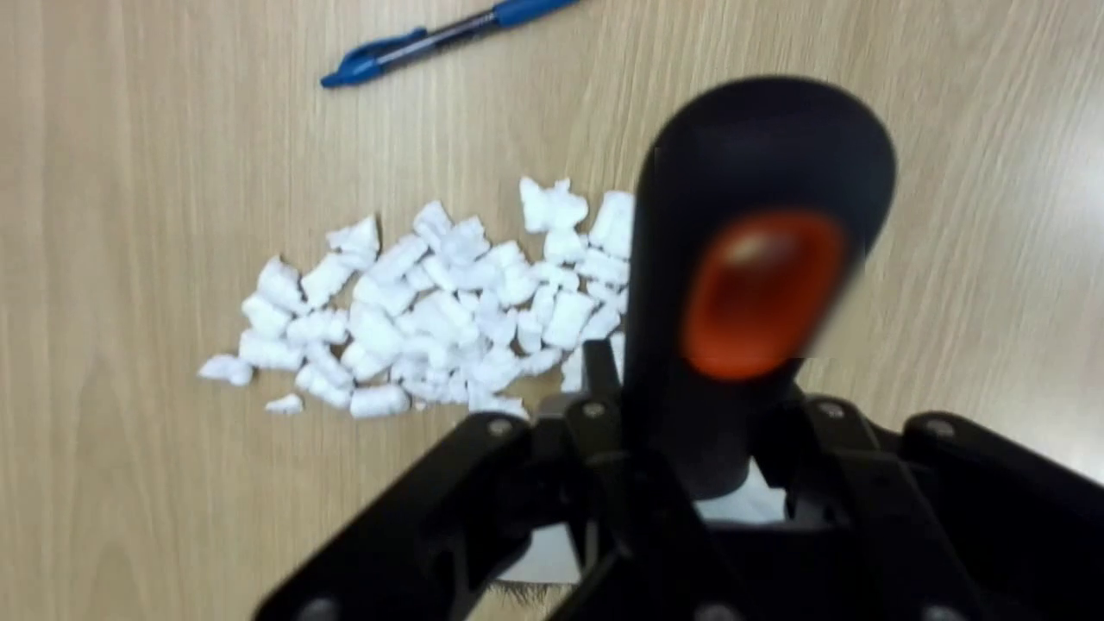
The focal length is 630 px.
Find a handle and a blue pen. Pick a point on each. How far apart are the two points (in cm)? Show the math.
Handle: at (764, 191), depth: about 8.0 cm
Blue pen: at (381, 54), depth: about 29.0 cm
Offset in the image plane: about 14.8 cm
Depth offset = 29.0 - 8.0 = 21.0 cm
Distance = sqrt(offset in the image plane^2 + depth offset^2) = sqrt(14.8^2 + 21.0^2) = 25.7 cm
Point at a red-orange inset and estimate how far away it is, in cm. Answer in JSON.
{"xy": [772, 264], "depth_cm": 8.6}
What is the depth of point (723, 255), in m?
0.09
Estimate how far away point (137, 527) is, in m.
0.35
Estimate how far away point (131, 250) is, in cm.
31.3
